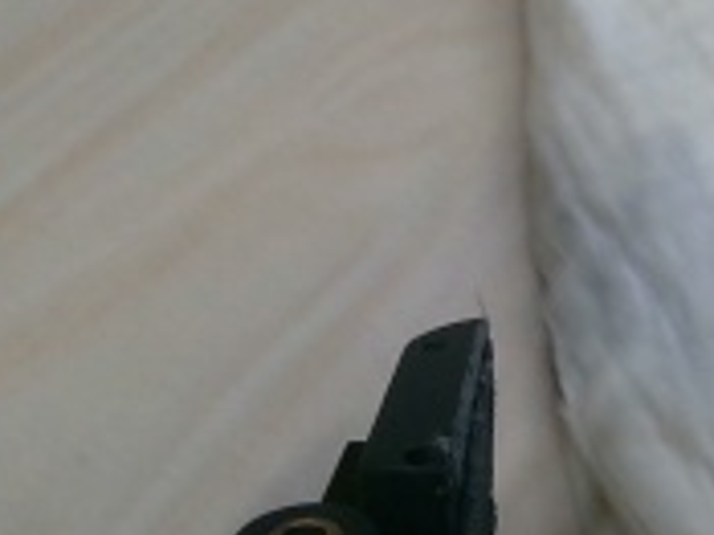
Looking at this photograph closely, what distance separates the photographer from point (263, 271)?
0.554ft

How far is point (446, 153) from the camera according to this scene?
0.587ft

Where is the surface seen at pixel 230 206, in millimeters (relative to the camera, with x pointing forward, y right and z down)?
(178, -23, -11)

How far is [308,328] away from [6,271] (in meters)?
0.056

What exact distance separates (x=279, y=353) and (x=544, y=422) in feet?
0.156

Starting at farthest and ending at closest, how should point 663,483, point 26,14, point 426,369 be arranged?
1. point 26,14
2. point 663,483
3. point 426,369

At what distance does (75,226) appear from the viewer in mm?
179

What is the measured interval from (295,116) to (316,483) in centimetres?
7.8

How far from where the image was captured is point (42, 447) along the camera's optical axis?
156mm

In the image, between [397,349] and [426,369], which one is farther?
[397,349]

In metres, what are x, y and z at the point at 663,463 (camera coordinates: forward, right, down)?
(0.133, 0.048, 0.031)

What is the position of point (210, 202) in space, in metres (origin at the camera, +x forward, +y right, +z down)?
(0.179, -0.026, -0.012)

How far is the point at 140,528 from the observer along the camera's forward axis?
0.146 meters

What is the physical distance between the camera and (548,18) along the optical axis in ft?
0.618

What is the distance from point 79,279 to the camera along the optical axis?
0.567 feet

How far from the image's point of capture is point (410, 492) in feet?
0.239

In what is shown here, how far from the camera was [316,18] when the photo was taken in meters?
0.202

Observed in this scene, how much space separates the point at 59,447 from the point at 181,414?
2.0cm

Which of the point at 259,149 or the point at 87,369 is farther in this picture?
the point at 259,149

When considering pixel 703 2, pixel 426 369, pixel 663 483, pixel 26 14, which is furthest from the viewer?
pixel 26 14

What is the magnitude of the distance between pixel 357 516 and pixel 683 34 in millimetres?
142

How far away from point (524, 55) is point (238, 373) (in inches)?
3.55
